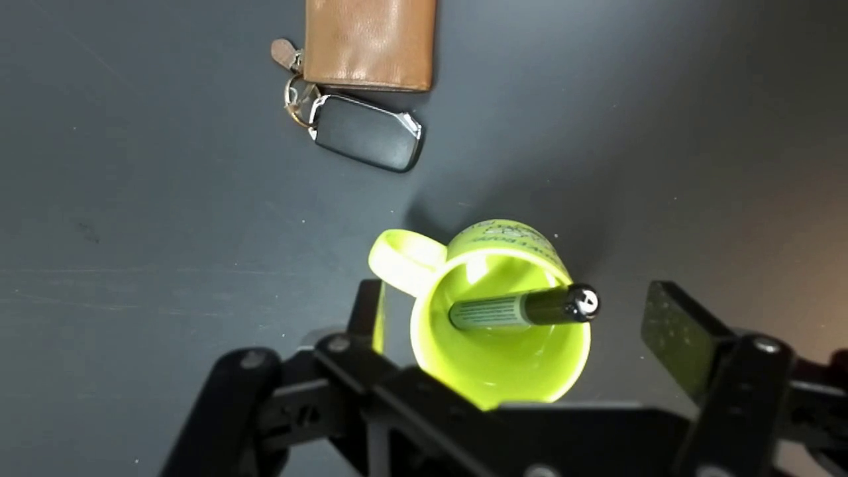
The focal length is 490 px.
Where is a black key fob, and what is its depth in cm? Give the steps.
Location: (366, 133)
Edge pixels: (309, 117), (419, 147)
Apparent size = √((419 − 309)² + (147 − 117)²) = 114 px
True size ≈ 7.4 cm
Depth = focal length × true size / apparent size = 490 × 7.4 / 114 = 31.8 cm
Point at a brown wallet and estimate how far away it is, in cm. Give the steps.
Location: (369, 35)
Edge pixels: (304, 42), (433, 45)
Apparent size = √((433 − 304)² + (45 − 42)²) = 129 px
True size ≈ 7.7 cm
Depth = focal length × true size / apparent size = 490 × 7.7 / 129 = 29.2 cm
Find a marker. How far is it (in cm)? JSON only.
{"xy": [560, 305], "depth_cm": 20.9}
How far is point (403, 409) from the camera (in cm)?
8.6
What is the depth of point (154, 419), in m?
0.401
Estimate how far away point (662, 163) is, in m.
0.299
